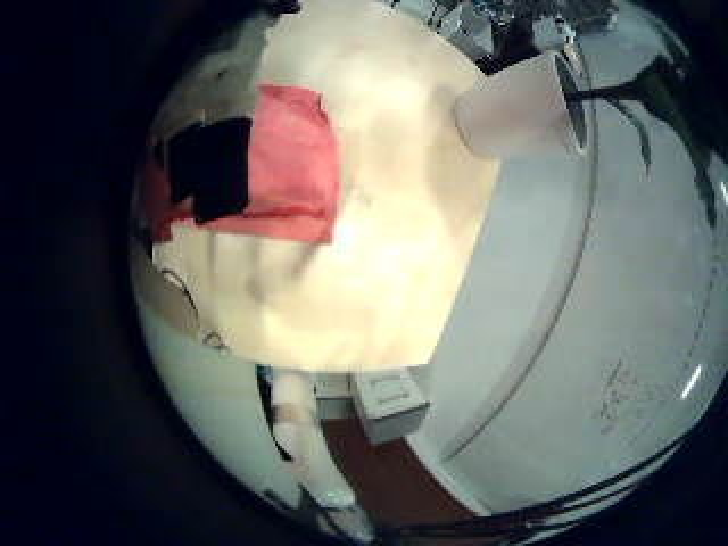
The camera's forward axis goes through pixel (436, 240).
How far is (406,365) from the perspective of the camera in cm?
37.2

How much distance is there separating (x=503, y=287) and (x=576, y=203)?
1.662 feet

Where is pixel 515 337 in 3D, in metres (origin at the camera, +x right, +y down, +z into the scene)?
(0.355, 0.442, 0.667)

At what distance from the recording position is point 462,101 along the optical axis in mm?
266

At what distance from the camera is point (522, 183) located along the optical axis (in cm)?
80.7

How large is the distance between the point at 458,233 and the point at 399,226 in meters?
0.136

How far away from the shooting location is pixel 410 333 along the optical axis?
35.6 centimetres

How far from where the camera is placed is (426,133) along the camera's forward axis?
0.276 meters

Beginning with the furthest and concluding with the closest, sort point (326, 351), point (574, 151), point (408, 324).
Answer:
point (408, 324), point (326, 351), point (574, 151)

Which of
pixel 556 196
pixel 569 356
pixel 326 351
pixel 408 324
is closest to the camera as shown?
pixel 326 351

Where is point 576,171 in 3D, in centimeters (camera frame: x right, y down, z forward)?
(62.7, -30.8, 59.5)

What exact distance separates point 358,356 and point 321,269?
207 millimetres

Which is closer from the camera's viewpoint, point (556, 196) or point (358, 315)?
point (358, 315)

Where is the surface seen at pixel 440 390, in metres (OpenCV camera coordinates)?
(0.021, 0.985, 0.892)

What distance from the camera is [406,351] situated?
0.361 meters

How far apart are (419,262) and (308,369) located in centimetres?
32.9

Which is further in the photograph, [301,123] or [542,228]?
[542,228]

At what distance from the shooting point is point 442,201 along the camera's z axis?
0.327m

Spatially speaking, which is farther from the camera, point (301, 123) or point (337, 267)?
point (337, 267)

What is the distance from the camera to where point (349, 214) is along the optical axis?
24.0cm

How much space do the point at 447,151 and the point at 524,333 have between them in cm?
76.5

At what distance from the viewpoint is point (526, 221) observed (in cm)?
75.6

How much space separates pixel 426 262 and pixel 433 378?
1095mm
